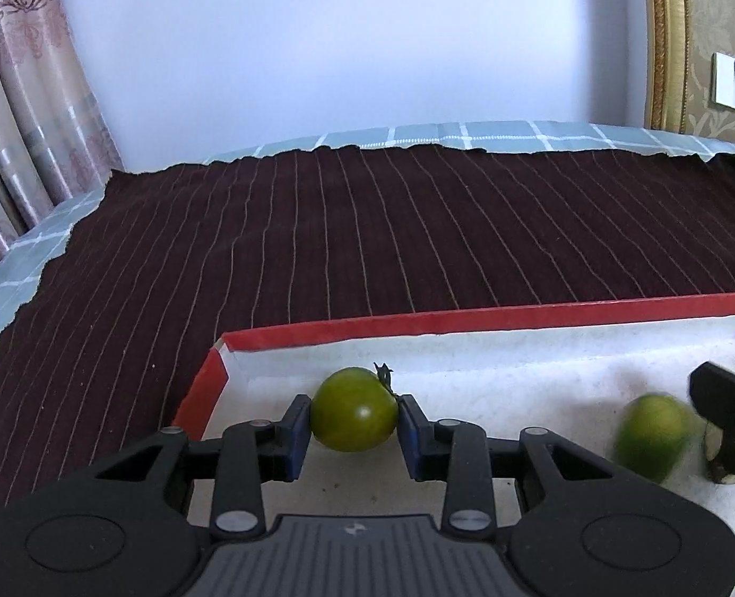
the point at (385, 10) z distance from camera (cm)	56.0
real distance the point at (586, 130) to the point at (682, 289) (cm)	30.4
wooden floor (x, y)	not in the image
